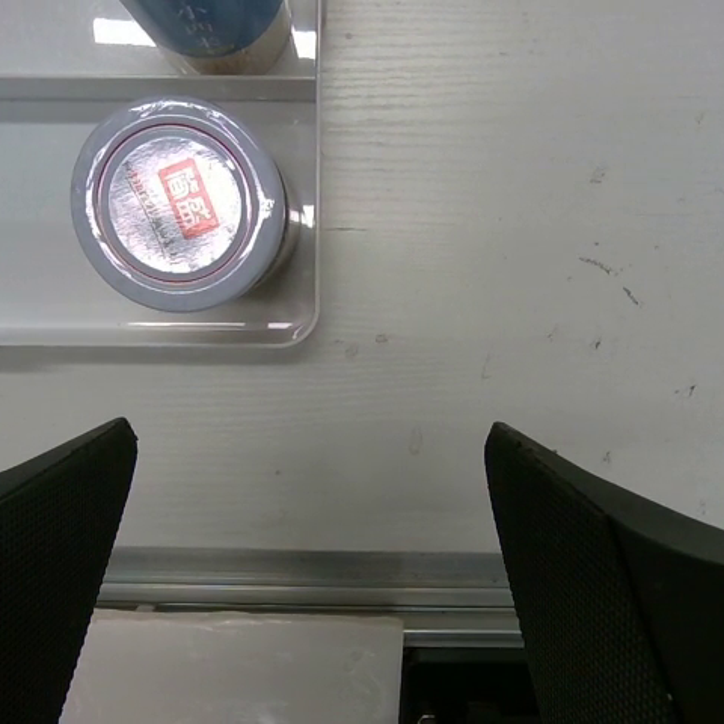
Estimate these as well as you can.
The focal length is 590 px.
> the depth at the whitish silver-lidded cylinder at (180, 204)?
About 16.8 centimetres
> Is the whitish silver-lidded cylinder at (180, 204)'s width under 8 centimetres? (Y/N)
Y
